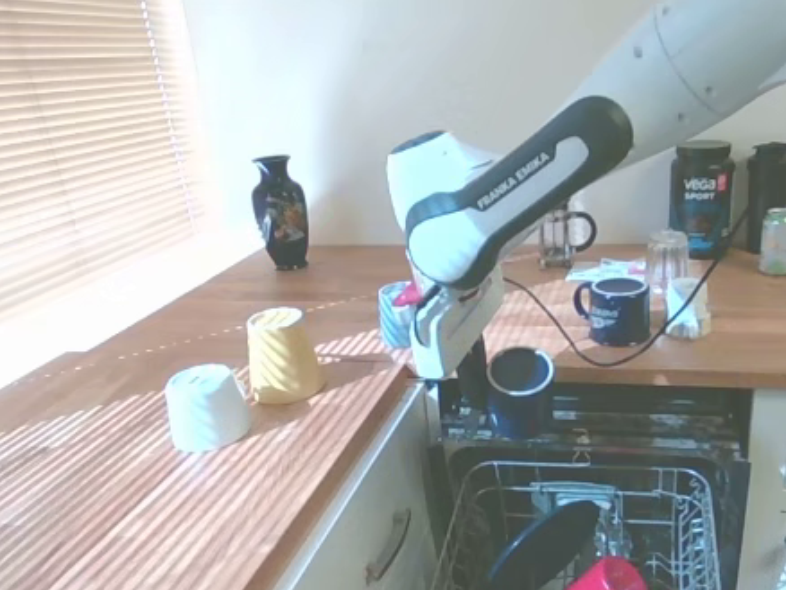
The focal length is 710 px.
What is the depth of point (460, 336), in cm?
84.2
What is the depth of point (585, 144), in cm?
58.7
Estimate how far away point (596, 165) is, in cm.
59.1
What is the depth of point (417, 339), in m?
0.790
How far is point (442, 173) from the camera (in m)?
0.759
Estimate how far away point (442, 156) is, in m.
0.752
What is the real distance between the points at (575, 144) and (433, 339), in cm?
29.0
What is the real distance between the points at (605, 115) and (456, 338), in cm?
34.3
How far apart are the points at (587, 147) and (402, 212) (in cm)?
26.4
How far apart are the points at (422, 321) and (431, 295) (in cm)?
3.6
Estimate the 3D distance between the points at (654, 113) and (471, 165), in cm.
22.7
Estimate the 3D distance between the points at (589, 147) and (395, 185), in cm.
26.2
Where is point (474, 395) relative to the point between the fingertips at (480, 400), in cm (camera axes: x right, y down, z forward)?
-0.7, -0.9, -1.6
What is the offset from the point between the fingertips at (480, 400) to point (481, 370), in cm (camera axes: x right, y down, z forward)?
0.2, -4.2, -2.4
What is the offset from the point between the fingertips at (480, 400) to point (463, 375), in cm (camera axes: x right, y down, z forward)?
-2.1, -3.5, -3.5
